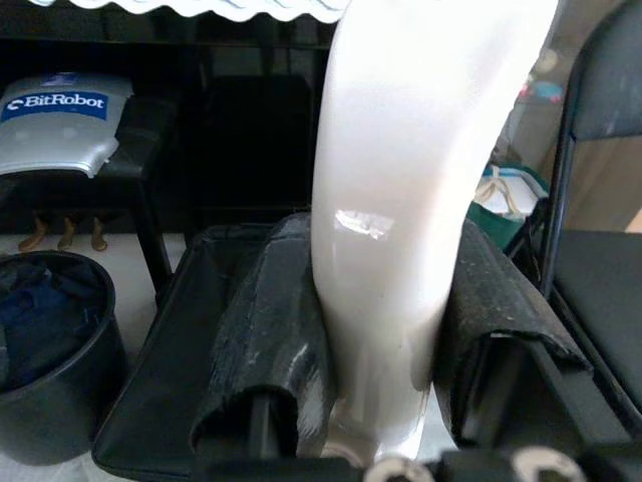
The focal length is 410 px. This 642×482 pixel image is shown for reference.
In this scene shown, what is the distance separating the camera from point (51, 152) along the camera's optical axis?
0.563 m

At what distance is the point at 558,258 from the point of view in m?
0.619

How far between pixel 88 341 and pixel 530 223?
69.4 cm

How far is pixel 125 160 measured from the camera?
614mm

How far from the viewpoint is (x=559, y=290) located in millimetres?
582

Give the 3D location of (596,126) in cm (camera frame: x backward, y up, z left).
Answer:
(-53.9, 15.0, -36.7)

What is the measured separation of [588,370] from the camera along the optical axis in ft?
0.204

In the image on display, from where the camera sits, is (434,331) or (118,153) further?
(118,153)

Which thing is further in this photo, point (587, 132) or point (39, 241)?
point (39, 241)

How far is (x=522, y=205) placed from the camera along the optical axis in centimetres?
91.7

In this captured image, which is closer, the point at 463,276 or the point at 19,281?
the point at 463,276

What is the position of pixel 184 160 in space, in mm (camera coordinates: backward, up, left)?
(-960, 184, 326)

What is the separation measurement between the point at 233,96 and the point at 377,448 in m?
0.900

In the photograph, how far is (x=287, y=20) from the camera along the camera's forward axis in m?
0.527

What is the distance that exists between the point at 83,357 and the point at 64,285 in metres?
0.173

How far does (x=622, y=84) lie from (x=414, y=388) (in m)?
0.624

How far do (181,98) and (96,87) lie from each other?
0.194m

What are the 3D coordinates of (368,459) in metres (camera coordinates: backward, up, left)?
(-0.075, -0.041, -0.009)

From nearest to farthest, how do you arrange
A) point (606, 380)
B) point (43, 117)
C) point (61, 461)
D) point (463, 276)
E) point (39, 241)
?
point (463, 276)
point (606, 380)
point (43, 117)
point (61, 461)
point (39, 241)

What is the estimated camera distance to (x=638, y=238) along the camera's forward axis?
66.7 centimetres

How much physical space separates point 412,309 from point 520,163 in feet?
3.802

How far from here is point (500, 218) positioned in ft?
2.916

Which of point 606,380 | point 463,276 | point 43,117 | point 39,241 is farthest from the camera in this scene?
point 39,241
